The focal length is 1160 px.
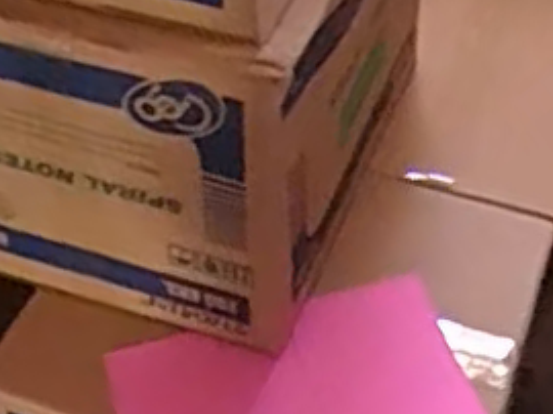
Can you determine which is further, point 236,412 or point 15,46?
point 236,412

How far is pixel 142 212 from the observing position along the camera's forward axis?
2.895 ft

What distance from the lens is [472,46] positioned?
1.261 meters

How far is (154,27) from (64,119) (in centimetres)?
11.0

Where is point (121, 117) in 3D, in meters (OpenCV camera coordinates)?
(-0.108, -0.063, 0.818)

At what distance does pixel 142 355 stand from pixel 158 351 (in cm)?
1.3

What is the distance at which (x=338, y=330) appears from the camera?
94.0cm

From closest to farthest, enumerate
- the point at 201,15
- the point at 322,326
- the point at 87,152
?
the point at 201,15, the point at 87,152, the point at 322,326

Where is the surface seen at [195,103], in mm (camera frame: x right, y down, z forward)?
(-54, -70, 783)

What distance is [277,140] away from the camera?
82.0 centimetres

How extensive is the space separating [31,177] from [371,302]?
288 mm

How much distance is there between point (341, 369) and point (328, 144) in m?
0.181

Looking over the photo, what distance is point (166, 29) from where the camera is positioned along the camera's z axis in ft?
2.538

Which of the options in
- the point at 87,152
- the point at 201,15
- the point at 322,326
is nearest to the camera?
the point at 201,15

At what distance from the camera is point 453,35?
4.148 feet

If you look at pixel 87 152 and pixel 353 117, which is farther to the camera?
pixel 353 117

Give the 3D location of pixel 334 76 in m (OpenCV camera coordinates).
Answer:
(0.045, -0.100, 0.889)

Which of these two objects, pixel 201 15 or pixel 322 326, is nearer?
pixel 201 15

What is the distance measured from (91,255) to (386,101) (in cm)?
32.3

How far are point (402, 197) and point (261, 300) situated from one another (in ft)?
0.737

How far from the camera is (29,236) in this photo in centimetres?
95.2

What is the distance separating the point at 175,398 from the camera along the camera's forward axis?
0.927 metres

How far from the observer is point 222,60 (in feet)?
2.508
